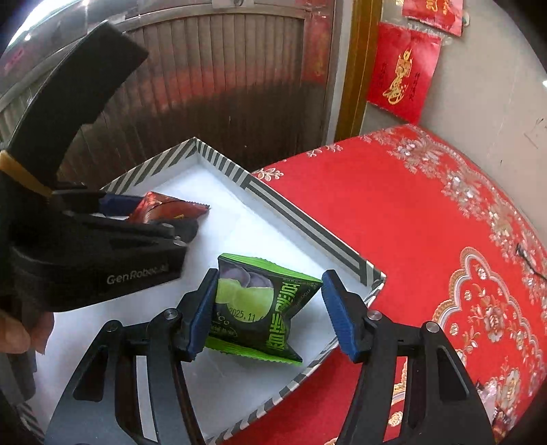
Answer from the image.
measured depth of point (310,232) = 0.139 m
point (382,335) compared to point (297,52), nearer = point (382,335)
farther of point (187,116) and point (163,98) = point (187,116)
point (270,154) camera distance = 0.502 m
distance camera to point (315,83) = 0.424 m
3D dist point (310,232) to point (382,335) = 0.086 m
